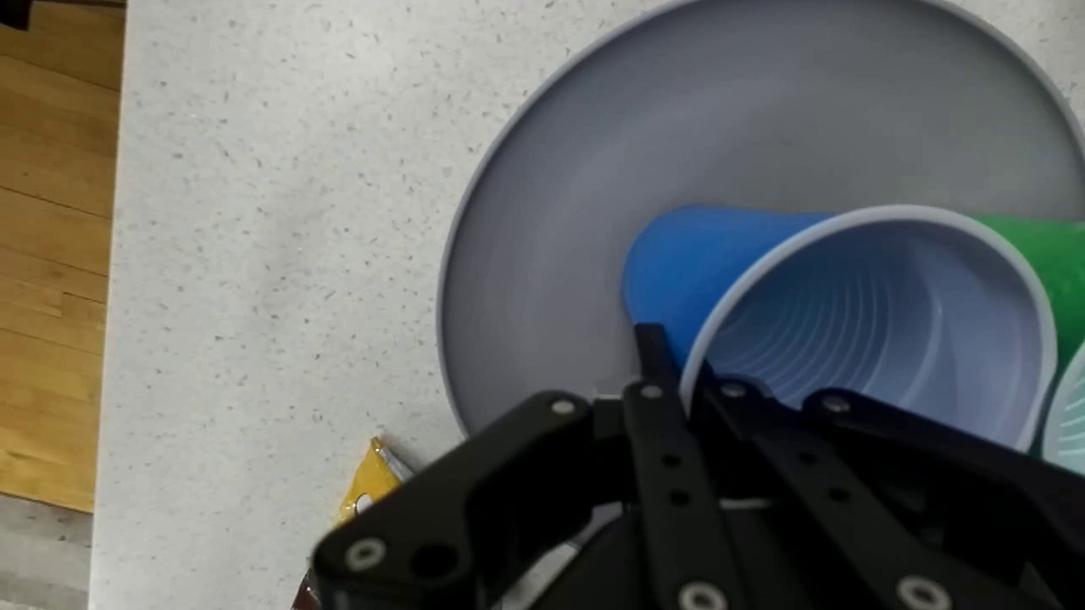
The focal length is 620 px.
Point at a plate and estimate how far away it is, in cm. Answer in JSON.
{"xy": [534, 297], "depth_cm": 26.0}
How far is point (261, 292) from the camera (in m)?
0.264
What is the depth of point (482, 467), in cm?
10.2
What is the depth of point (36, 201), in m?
1.120
